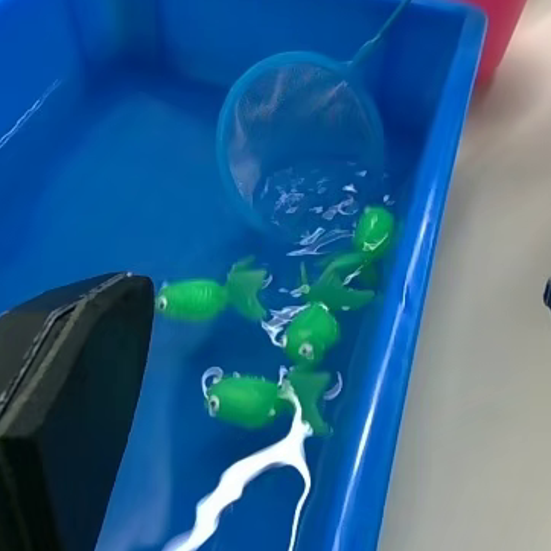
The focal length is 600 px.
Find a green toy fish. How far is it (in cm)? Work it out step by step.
Pixel: (312, 334)
Endpoints: (291, 358), (329, 313)
Apparent size = sqrt((329 - 291)^2 + (358 - 313)^2) = 59 px
True size ≈ 1.9 cm
Depth = focal length * true size / apparent size = 600 * 1.9 / 59 = 19.3 cm
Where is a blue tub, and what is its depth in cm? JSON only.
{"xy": [32, 140], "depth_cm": 25.0}
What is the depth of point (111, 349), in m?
0.075
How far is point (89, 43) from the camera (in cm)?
27.3
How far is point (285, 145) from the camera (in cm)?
23.6
